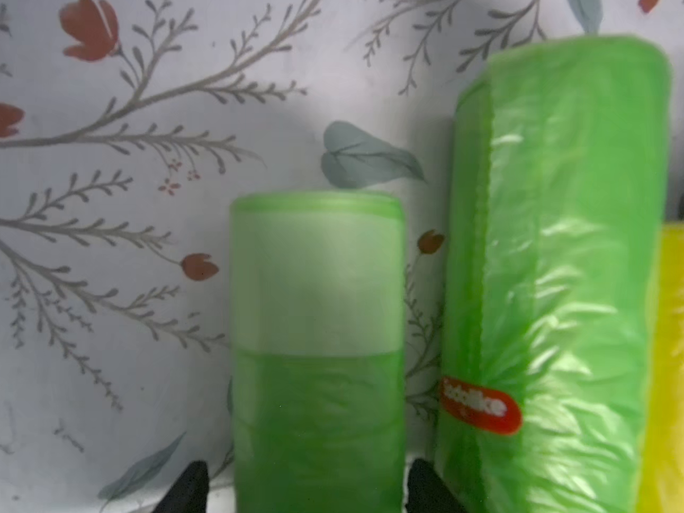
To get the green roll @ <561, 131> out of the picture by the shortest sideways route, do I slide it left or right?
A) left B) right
B) right
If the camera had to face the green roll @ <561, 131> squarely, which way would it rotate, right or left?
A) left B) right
B) right
